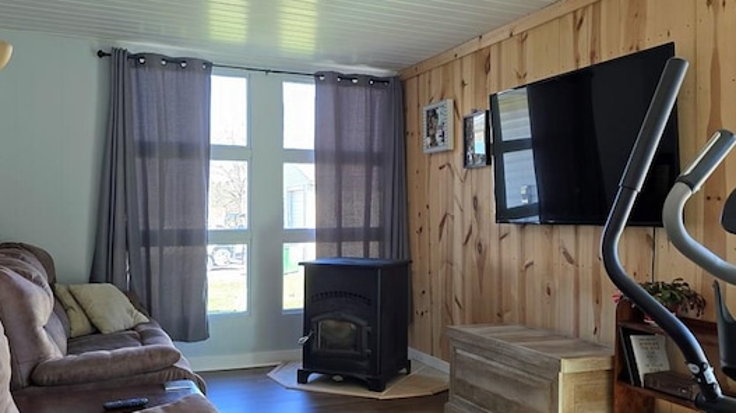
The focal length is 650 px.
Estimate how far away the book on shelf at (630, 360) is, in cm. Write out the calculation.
Edges: (631, 329), (630, 384)
Physical span across the line of sight: about 26.2 cm
Span in the image = sqrt((631 - 630)^2 + (384 - 329)^2) = 55 px
Distance = focal length * physical span / span in the image = 650 * 26.2 / 55 = 309.6 cm
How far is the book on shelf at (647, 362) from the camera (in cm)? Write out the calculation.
Edges: (632, 334), (643, 385)
Physical span across the line of sight: about 24.8 cm
Span in the image = sqrt((643 - 632)^2 + (385 - 334)^2) = 52 px
Distance = focal length * physical span / span in the image = 650 * 24.8 / 52 = 310.0 cm
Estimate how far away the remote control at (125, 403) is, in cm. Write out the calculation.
Edges: (102, 407), (148, 402)
Physical span across the line of sight: about 16.3 cm
Span in the image = sqrt((148 - 102)^2 + (407 - 402)^2) = 46 px
Distance = focal length * physical span / span in the image = 650 * 16.3 / 46 = 230.3 cm
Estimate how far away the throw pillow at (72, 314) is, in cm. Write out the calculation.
Edges: (63, 284), (82, 336)
Physical span across the line of sight: about 34.9 cm
Span in the image = sqrt((82 - 63)^2 + (336 - 284)^2) = 55 px
Distance = focal length * physical span / span in the image = 650 * 34.9 / 55 = 412.5 cm
